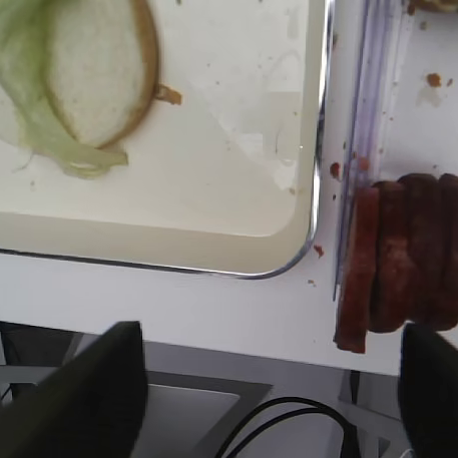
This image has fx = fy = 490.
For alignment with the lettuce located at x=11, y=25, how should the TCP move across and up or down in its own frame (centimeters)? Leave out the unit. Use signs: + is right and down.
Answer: (-9.5, -7.6)
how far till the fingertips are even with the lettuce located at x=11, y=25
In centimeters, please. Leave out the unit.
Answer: 9.6
